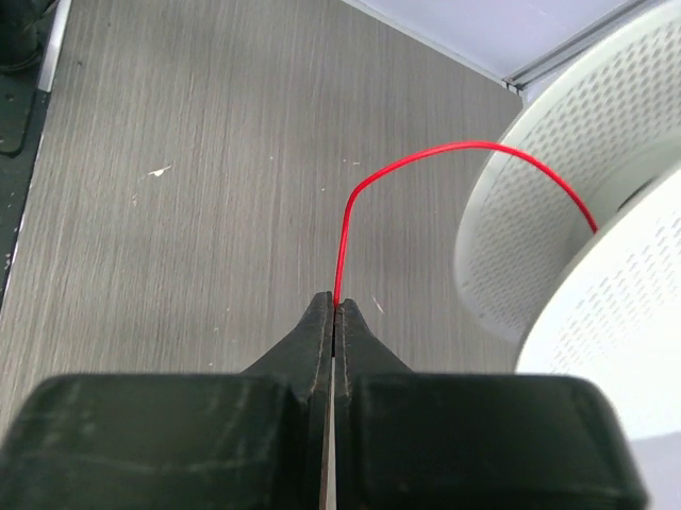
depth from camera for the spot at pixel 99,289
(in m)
0.371
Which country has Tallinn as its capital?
Estonia
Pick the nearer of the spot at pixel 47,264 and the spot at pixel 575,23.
spot at pixel 47,264
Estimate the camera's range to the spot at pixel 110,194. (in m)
0.389
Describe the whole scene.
Two dark gripper jaws at the bottom meet around a thin red strand, which curves up and over to a white textured object on the right. Behind them is a grey-brown surface with fine streaks and a few pale marks. A dark piece of equipment shows at the left edge, and a pale panel is at the top right.
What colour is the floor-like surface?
It is greyish brown.
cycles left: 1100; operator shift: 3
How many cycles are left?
1100 cycles
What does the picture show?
A dark gripper holds the end of a thin red strand that leads to a white, spool-like object with textured flanges.
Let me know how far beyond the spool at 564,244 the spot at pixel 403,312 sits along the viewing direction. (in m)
0.348
